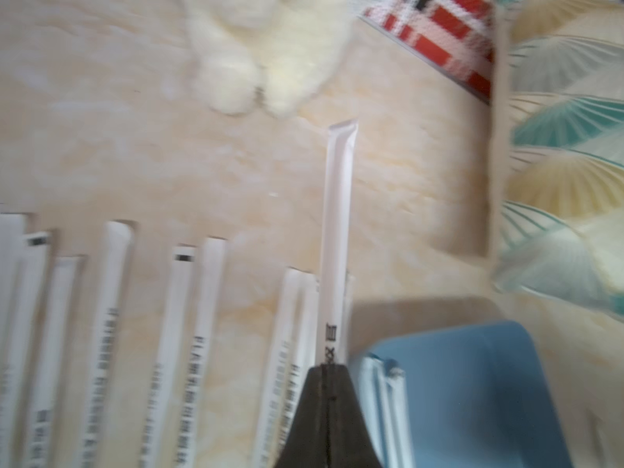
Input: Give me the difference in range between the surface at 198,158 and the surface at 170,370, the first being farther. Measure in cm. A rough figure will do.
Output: 5
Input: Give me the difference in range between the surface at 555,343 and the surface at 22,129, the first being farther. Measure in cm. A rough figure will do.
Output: 11
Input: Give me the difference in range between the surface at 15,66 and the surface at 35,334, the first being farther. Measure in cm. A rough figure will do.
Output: 4
